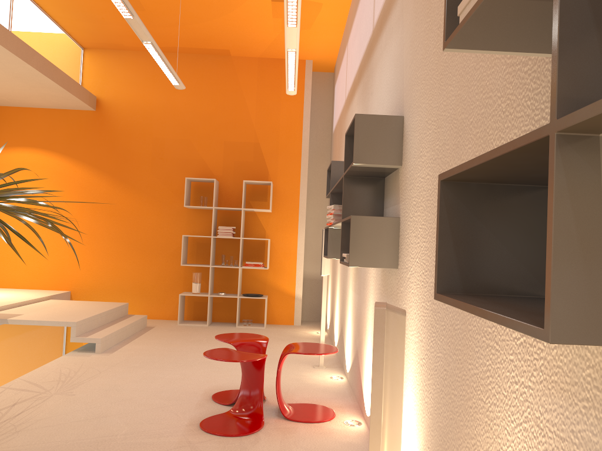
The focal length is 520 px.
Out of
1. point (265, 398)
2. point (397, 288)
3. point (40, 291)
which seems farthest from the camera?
point (40, 291)

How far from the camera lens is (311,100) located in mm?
8075

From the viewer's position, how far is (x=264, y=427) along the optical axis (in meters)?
3.27

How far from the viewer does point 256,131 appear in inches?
297

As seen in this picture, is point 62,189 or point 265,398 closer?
point 265,398

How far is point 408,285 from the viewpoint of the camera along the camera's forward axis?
7.91 feet

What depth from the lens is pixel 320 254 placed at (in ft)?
26.2

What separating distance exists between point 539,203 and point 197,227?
668 cm

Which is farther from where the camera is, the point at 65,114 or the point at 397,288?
the point at 65,114

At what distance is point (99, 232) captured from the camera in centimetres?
744

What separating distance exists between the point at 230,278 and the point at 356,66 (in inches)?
146

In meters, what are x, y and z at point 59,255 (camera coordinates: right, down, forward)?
(-3.43, 0.43, 7.41)

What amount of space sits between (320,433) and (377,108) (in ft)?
7.08

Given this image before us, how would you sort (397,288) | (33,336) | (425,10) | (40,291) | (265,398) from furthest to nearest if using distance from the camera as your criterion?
(40,291) → (33,336) → (265,398) → (397,288) → (425,10)

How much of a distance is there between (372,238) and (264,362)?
1273mm

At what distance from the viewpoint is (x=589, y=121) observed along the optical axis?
563 millimetres

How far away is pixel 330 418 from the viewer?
3.46 m

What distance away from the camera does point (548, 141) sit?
667mm

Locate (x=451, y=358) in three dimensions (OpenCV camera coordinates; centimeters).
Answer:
(50, 45, 174)

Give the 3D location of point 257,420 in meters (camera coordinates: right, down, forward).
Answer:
(-0.28, 1.25, 3.35)

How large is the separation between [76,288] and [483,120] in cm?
704

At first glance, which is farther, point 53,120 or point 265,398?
point 53,120

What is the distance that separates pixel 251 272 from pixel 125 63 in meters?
3.52
